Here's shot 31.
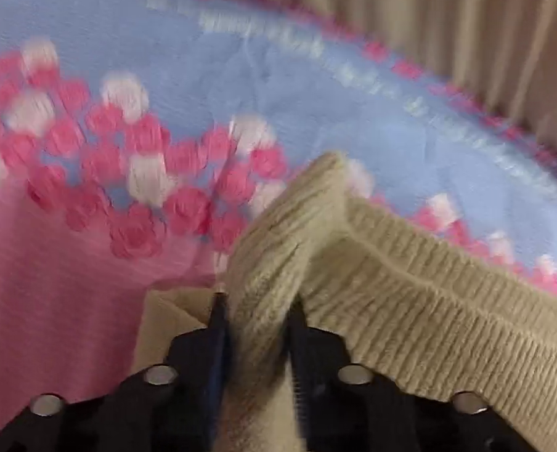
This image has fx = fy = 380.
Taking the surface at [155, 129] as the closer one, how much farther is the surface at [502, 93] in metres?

0.16 m

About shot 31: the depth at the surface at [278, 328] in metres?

0.11 m

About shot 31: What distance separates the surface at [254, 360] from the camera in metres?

0.11 m

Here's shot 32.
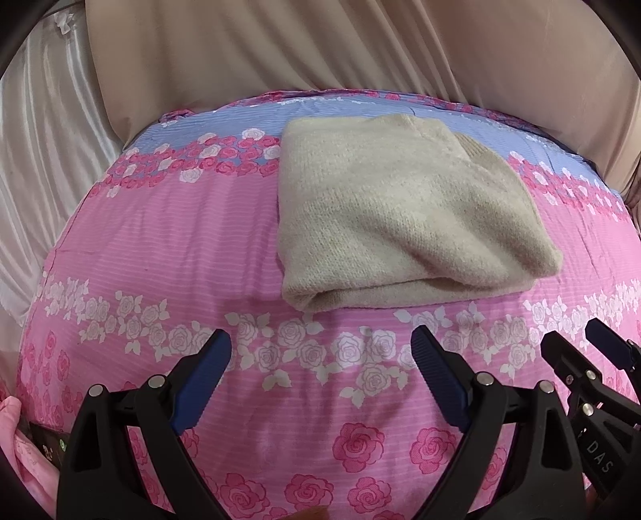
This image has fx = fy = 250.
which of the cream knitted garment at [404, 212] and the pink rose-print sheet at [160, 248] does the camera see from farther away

The pink rose-print sheet

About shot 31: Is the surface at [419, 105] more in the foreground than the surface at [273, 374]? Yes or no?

No

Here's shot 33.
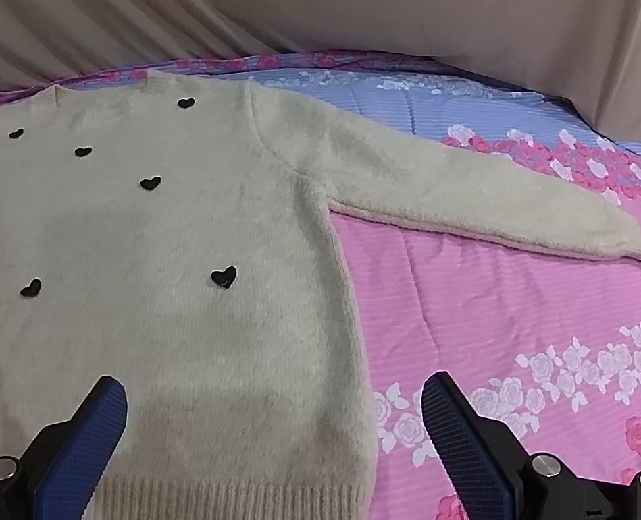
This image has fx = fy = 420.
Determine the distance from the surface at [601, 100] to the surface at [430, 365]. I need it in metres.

0.54 m

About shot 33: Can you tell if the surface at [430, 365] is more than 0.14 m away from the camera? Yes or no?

Yes

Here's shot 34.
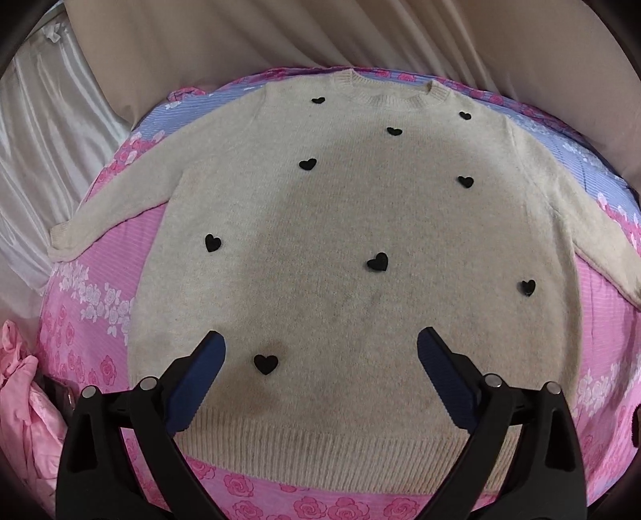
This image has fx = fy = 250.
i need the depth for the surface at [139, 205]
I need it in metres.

0.28 m

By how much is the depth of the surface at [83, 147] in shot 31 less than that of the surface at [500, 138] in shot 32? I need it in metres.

0.13 m

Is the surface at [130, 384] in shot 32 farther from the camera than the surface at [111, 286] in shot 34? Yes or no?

No

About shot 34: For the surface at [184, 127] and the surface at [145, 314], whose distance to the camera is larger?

The surface at [184, 127]

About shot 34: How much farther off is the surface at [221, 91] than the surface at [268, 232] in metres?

0.16 m

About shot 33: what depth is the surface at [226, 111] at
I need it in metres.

0.45 m

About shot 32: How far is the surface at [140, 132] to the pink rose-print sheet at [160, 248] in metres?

0.42 m

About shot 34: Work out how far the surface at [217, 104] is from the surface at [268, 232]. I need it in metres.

0.33 m

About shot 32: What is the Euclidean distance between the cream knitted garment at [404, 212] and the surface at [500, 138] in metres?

0.46 m

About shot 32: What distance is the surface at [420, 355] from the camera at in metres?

0.10 m

